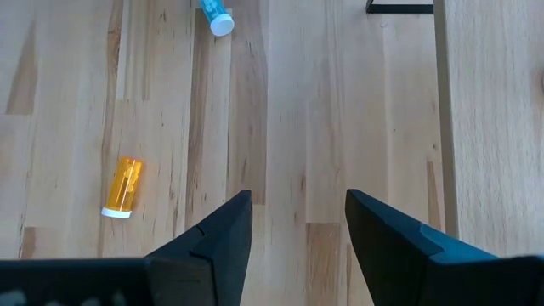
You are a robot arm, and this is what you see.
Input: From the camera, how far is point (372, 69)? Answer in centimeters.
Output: 31.5
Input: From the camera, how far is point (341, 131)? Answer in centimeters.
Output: 30.7
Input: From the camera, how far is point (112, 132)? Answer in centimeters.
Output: 30.8
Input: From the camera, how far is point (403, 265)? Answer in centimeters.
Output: 6.7
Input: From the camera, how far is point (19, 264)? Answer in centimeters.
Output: 3.5
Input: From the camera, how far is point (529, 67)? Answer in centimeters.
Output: 16.4
